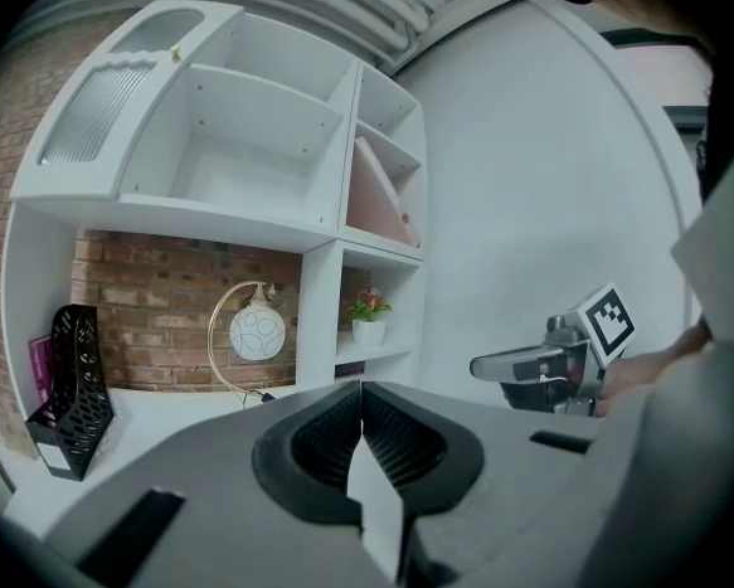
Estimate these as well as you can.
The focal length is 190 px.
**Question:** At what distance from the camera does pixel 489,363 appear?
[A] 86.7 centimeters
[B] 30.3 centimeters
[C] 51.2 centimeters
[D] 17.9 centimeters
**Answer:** [D]

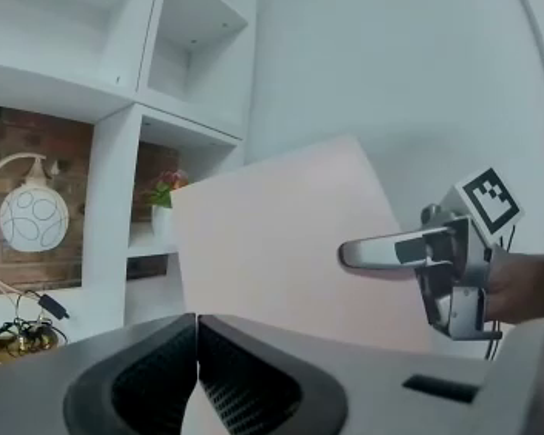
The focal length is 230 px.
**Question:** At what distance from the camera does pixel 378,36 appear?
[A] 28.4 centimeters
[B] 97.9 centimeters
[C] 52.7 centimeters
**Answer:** [C]

